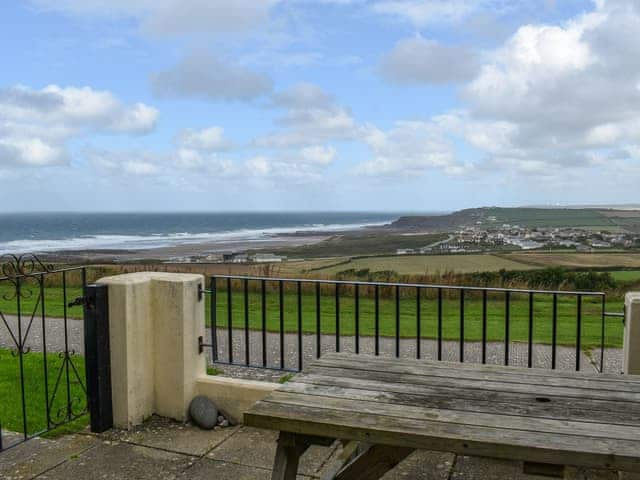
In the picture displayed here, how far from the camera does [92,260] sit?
38625mm

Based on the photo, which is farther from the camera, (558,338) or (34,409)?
(558,338)

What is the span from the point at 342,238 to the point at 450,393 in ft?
218

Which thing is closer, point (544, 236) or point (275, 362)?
point (275, 362)

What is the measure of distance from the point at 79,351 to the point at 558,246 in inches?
1114

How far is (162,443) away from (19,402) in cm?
229

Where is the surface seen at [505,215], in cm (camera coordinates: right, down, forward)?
(2187, -289, 6600)

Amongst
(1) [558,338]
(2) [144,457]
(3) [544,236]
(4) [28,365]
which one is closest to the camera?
(2) [144,457]

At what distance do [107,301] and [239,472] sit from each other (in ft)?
6.07

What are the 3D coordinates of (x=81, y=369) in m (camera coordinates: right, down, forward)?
(-3.16, 1.72, 7.42)

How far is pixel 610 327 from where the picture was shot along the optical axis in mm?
11422

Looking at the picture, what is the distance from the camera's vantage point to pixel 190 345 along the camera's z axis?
4.98 meters

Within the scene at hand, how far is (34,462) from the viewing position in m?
4.18

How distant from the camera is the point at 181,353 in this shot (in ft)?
16.2

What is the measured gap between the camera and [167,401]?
5.05 meters

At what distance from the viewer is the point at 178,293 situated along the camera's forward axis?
4.91m

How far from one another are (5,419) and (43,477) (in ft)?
5.42

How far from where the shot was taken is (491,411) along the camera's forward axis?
2.67 metres

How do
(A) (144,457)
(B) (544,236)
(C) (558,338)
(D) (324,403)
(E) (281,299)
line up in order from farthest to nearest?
(B) (544,236)
(C) (558,338)
(E) (281,299)
(A) (144,457)
(D) (324,403)

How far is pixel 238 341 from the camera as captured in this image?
975cm

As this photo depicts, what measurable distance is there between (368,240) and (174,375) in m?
54.9

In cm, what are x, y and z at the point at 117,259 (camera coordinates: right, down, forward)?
(-1525, 147, 4216)

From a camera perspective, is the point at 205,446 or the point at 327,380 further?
the point at 205,446
